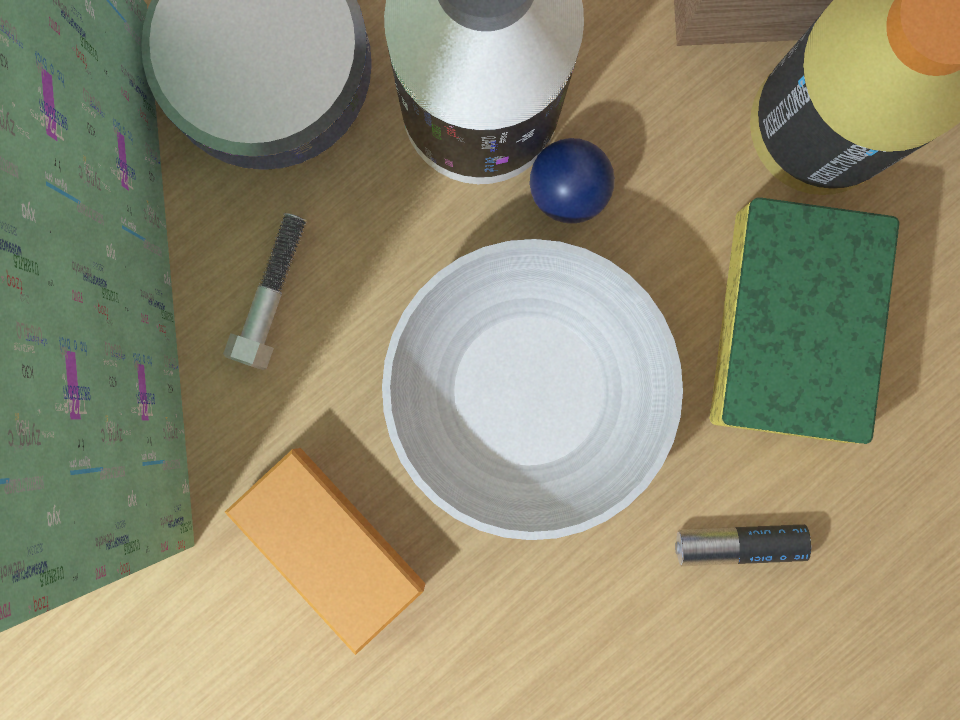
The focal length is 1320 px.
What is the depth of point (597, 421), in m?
0.519
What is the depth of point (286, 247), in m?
0.514
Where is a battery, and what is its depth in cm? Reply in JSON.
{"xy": [743, 545], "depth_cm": 50.7}
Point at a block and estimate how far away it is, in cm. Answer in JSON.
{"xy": [326, 549], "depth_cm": 49.3}
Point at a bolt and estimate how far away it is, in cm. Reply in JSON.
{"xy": [266, 299], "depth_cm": 51.2}
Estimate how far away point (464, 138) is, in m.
0.446
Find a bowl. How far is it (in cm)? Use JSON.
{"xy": [532, 389], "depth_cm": 52.0}
